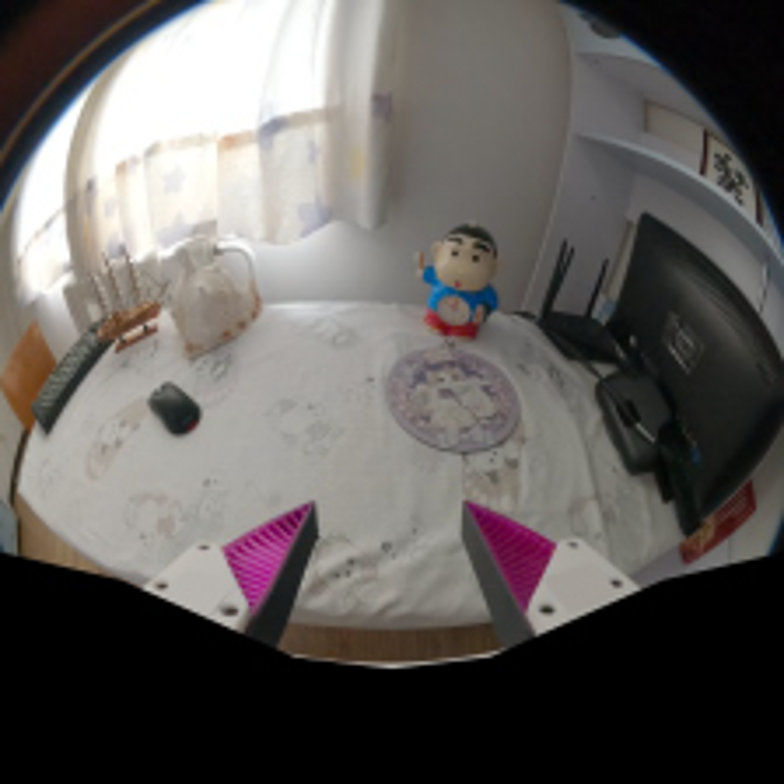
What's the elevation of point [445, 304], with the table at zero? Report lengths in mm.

72 mm

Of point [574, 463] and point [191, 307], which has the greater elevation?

point [191, 307]

